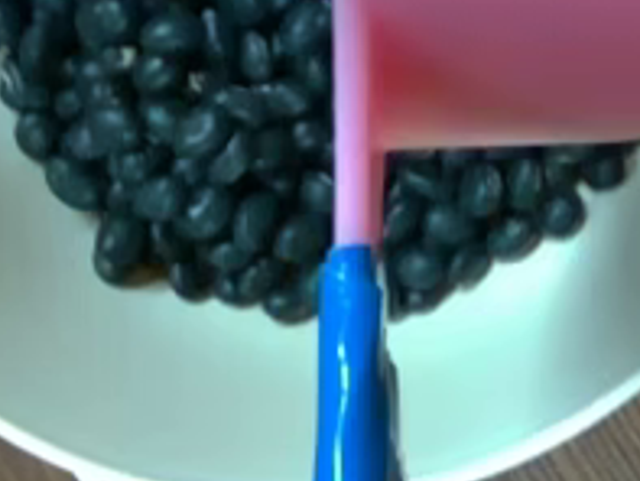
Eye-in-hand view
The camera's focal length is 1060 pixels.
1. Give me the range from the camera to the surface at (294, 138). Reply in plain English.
Seen from the camera, the surface at (294, 138) lies at a depth of 19.9 cm.
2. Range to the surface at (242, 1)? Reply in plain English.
The distance between the lens and the surface at (242, 1) is 18.9 cm.
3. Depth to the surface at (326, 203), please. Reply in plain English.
The surface at (326, 203) sits 20.0 cm from the camera.
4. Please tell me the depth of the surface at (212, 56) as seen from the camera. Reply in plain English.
The z-distance from the camera to the surface at (212, 56) is 19.2 cm.
